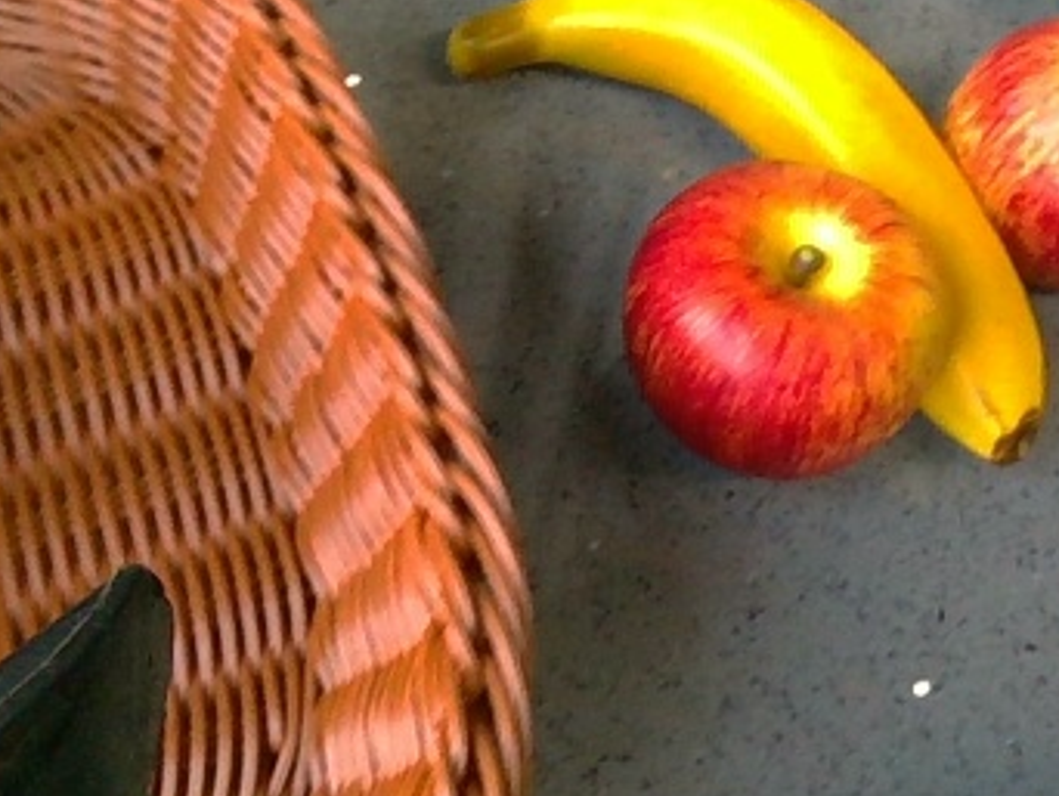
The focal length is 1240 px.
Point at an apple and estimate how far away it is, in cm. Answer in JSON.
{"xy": [784, 305], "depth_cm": 25.5}
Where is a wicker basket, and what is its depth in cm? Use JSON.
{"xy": [69, 305], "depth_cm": 28.5}
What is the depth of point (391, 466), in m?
0.229
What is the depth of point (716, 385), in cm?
25.7
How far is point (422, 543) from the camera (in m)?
0.219
